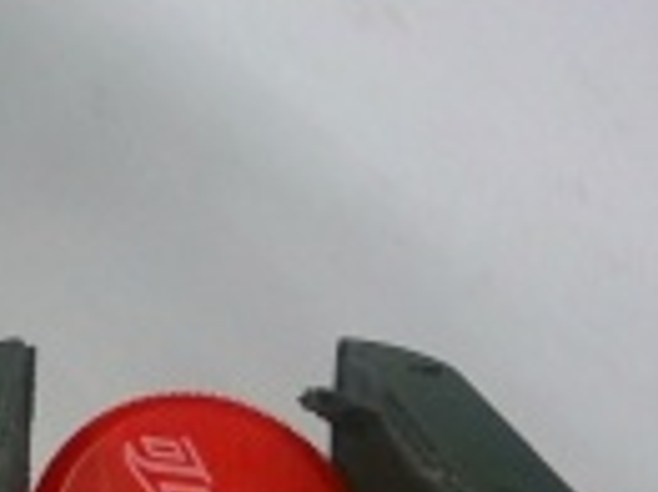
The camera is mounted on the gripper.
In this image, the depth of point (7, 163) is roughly 22.8 centimeters.
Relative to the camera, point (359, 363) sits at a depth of 10.0 centimeters.
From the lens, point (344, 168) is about 23.6 centimeters away.
